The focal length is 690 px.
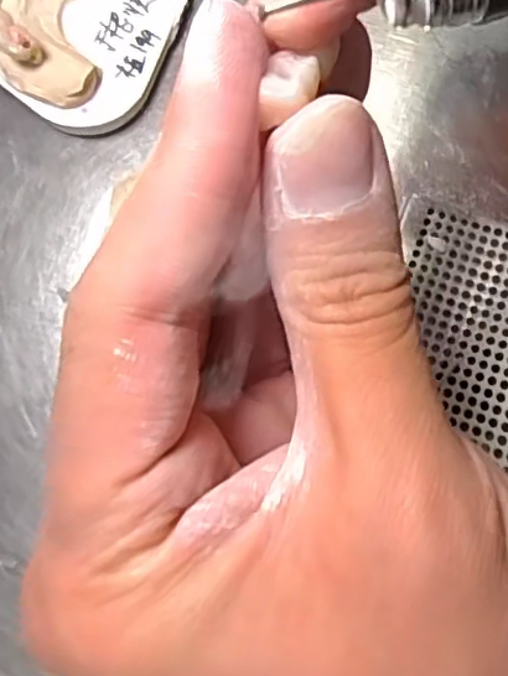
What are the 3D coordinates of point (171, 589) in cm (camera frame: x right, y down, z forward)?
(-1.0, 3.1, 10.2)

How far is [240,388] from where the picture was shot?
129 millimetres

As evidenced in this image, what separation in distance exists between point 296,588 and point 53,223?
15.9 centimetres

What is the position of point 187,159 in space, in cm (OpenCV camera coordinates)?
(-0.8, -2.3, 8.8)

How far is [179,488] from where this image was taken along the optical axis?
0.103 metres

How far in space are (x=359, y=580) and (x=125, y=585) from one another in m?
0.030

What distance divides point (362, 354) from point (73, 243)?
14.7 cm

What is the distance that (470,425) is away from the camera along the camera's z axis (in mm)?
192

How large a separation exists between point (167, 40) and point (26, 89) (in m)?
0.047

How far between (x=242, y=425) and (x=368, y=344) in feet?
0.113

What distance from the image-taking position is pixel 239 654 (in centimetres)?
10.0

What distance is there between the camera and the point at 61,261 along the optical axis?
224 mm

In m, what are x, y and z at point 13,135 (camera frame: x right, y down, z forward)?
(-0.078, -0.067, 0.230)

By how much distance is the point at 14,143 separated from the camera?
230mm

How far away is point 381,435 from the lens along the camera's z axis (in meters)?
0.096

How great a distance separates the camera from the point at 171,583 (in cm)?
10.2

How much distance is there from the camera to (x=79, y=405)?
9.8cm

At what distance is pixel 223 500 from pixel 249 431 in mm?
21
